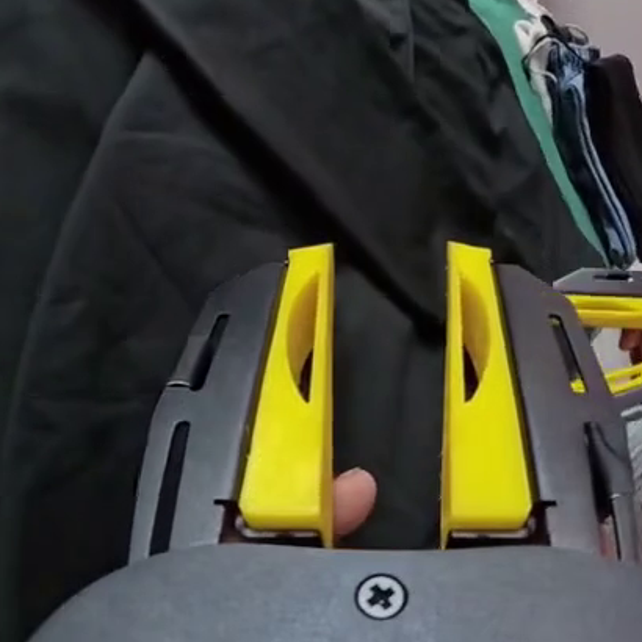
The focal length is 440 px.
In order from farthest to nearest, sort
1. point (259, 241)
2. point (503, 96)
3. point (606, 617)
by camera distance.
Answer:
1. point (503, 96)
2. point (259, 241)
3. point (606, 617)

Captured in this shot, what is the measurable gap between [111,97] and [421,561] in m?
0.18

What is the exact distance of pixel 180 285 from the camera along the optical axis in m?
0.16

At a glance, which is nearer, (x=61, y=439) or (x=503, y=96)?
(x=61, y=439)

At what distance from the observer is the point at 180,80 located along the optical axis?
0.17 meters

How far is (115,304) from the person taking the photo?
14.4cm

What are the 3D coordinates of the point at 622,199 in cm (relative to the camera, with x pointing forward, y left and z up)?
(72.0, -60.0, 23.3)

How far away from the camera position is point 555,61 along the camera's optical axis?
27.43 inches

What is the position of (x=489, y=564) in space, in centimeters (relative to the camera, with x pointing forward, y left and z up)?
(5.1, -2.1, -3.3)

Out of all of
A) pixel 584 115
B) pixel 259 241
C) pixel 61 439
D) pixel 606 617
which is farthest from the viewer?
pixel 584 115

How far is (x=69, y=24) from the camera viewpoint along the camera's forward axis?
0.444ft

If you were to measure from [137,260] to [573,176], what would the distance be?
0.82m

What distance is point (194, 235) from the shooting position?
16.5 centimetres

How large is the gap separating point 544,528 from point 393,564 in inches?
1.06

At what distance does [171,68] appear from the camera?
0.539ft

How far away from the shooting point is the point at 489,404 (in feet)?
0.26

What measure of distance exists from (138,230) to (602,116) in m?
0.89

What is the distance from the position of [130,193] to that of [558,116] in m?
0.84

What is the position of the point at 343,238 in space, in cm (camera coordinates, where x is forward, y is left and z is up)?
(21.6, -1.1, 4.1)

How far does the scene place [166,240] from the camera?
15.8cm

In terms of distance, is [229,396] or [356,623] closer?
[356,623]

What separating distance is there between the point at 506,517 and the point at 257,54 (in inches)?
8.71

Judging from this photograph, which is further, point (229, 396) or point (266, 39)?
point (266, 39)
